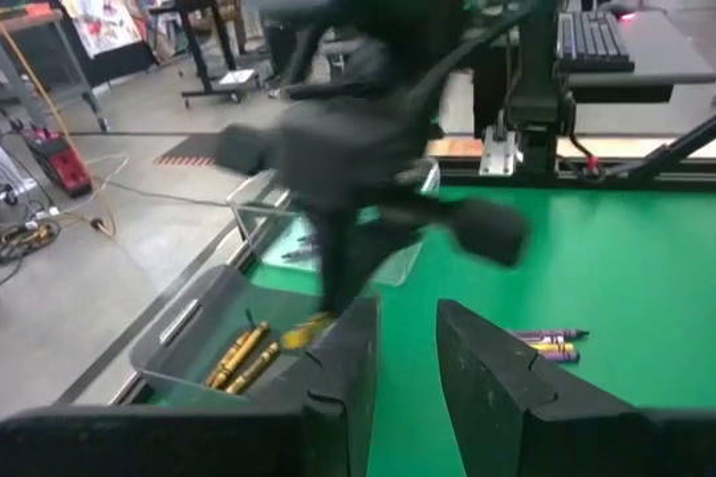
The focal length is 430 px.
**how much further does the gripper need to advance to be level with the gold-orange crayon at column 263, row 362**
approx. 26.4 cm

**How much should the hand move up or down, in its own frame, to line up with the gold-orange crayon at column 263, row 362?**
20.3 cm down

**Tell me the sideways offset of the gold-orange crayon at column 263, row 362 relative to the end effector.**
11.6 cm to the left

